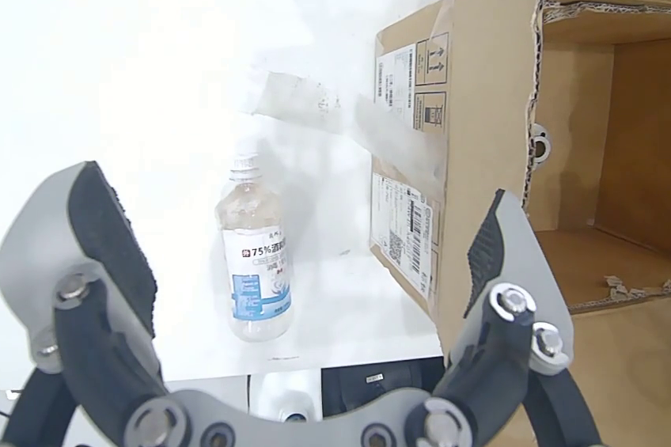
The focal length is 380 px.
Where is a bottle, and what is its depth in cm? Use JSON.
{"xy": [250, 210], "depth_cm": 35.2}
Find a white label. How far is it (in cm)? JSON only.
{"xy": [254, 254], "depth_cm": 35.1}
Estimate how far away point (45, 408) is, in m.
0.076
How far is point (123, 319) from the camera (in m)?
0.083
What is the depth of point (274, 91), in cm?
38.3
